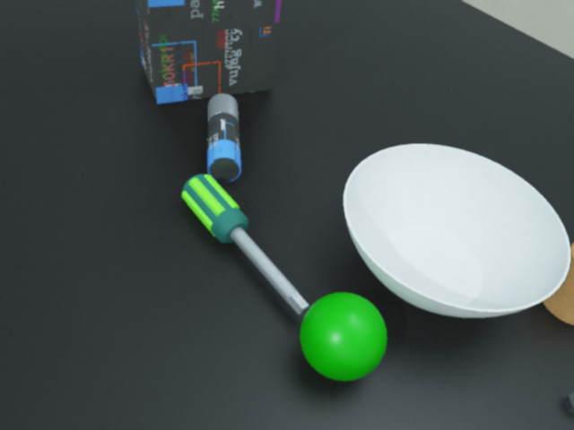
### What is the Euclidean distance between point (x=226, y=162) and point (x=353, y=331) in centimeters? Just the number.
14.3

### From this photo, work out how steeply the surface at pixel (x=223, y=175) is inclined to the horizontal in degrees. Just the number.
90

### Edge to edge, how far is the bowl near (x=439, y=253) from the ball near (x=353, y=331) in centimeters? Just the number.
1.3

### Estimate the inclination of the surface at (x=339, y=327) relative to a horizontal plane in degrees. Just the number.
25

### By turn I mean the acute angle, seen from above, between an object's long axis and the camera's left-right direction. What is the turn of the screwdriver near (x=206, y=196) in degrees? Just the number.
52

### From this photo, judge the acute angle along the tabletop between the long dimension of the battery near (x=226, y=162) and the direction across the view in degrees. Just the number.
84

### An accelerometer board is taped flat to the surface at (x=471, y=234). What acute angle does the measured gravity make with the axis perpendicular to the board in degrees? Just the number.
49

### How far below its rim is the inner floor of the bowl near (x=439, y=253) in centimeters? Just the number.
4.2

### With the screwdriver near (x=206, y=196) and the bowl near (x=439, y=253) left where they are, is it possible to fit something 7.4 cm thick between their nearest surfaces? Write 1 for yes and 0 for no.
0

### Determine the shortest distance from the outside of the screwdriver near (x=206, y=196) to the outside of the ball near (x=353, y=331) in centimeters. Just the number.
0.5

